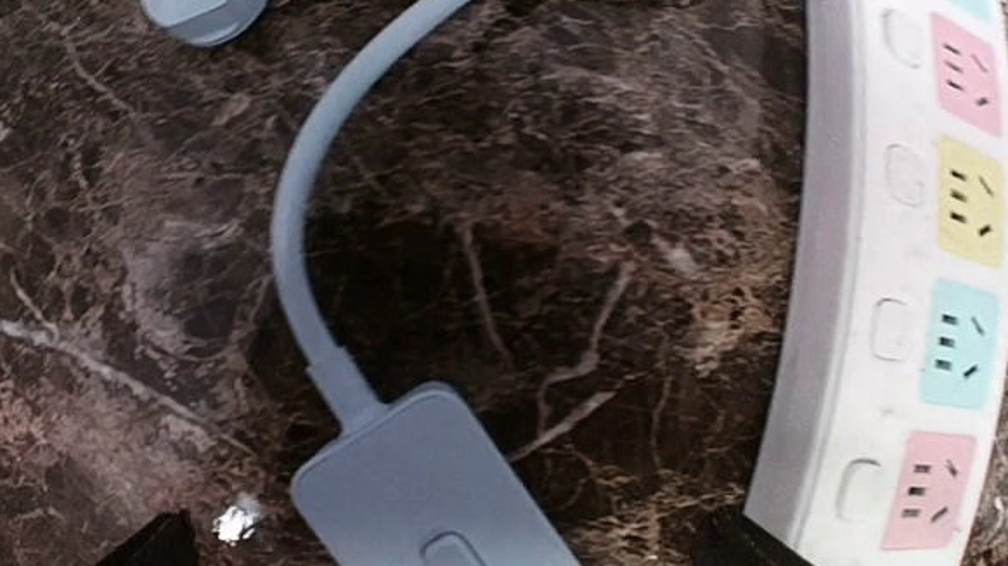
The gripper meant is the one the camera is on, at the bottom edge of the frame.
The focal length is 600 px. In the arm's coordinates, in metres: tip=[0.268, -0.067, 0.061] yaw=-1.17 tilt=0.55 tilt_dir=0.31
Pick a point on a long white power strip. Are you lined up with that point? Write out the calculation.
Long white power strip: at (891, 379)
Going straight down, the gripper lands at: (446, 509)
Gap right in the picture: about 0.114 m
Gap up in the picture: about 0.019 m
Picture right, in the arm's axes = (cos(yaw), sin(yaw)) = (cos(-1.17), sin(-1.17)) = (0.390, -0.921)
Picture up, in the arm's axes = (-sin(yaw), cos(yaw)) = (0.921, 0.390)
Move = gap right * picture right + gap up * picture up = 0.114 * (0.390, -0.921) + 0.019 * (0.921, 0.390) = (0.062, -0.098) m
New position = tip + move = (0.268, -0.067) + (0.062, -0.098) = (0.330, -0.165) m
Distance to move = sqrt(0.062^2 + (-0.098)^2) = 0.116 m
Lined up (within 0.02 m)? 0.116 >= 0.02, so no
